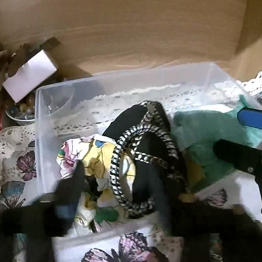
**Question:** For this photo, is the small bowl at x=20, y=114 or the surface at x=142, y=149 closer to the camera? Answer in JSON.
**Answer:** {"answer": "surface at x=142, y=149"}

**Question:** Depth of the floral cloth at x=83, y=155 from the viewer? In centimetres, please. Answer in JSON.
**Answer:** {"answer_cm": 13.3}

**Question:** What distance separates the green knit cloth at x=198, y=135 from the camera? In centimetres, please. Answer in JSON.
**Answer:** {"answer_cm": 15.4}

